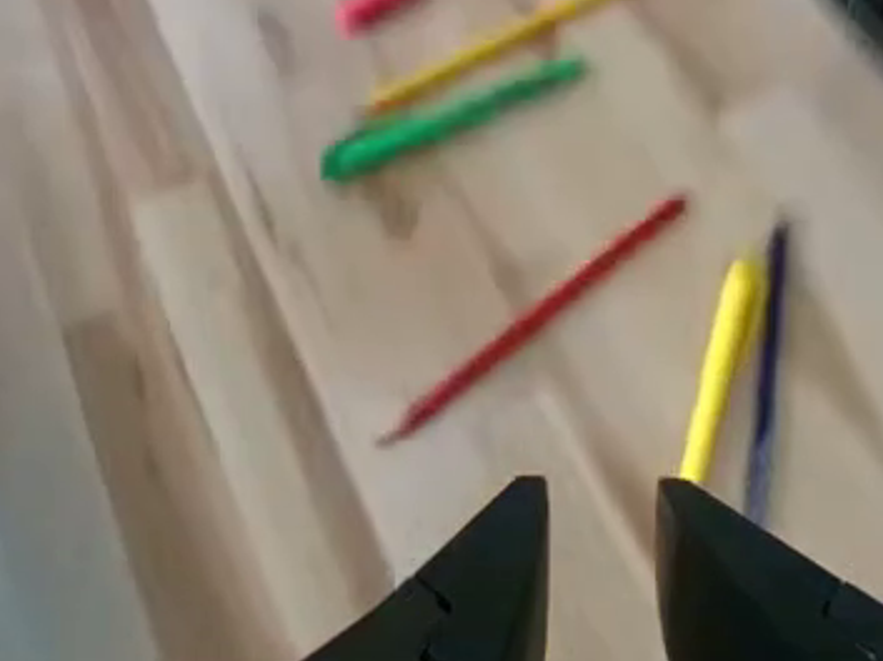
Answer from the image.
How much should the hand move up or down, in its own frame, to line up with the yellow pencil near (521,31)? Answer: The TCP, moving up or down in the gripper's own frame to center on the yellow pencil near (521,31), needs to go 8.1 cm up.
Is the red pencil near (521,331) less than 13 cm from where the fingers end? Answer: no
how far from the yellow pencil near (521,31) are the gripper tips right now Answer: The separation between the fingertips and the yellow pencil near (521,31) measures 36.2 cm.
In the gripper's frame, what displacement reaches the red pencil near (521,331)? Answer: Using the gripper's own axes, the move from the fingertips to the red pencil near (521,331) is 1.9 cm left, 4.5 cm down and 23.7 cm forward.
